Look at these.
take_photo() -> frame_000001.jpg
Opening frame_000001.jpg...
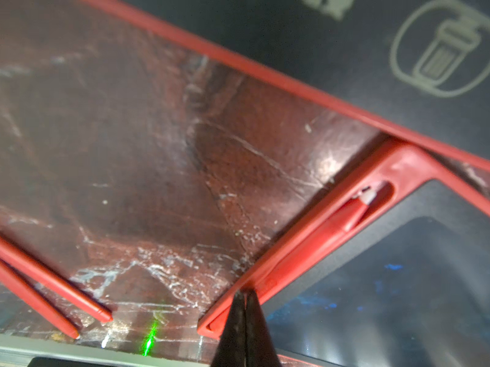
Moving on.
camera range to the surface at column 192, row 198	7.0cm
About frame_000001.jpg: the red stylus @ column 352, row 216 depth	6.5cm
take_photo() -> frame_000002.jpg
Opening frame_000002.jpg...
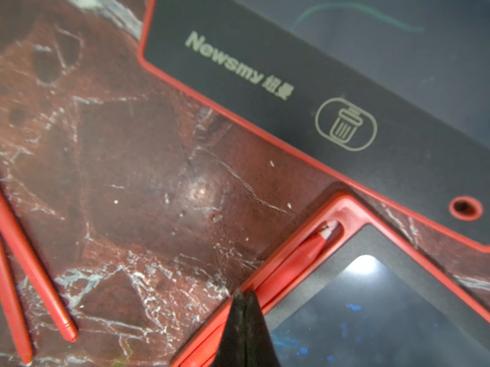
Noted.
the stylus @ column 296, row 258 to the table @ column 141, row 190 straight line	7.2cm
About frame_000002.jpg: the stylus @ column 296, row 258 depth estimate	8.6cm
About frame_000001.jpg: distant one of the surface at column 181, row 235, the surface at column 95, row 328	the surface at column 95, row 328
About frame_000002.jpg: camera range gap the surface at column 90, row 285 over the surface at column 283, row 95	4.5cm
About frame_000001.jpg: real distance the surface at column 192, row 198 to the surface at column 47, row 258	8.5cm
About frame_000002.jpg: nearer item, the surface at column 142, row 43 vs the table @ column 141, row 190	the surface at column 142, row 43
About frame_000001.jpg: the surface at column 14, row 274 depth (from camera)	10.4cm
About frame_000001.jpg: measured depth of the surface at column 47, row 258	9.6cm
